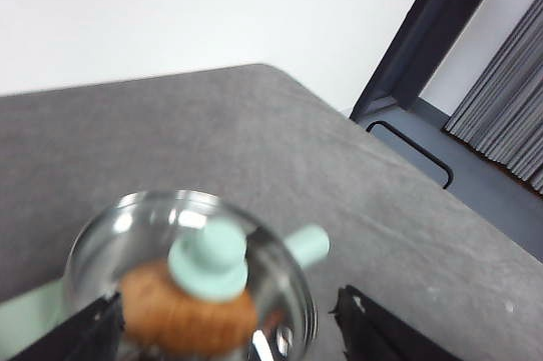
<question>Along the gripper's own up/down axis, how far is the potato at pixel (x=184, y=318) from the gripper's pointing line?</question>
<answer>93 mm down</answer>
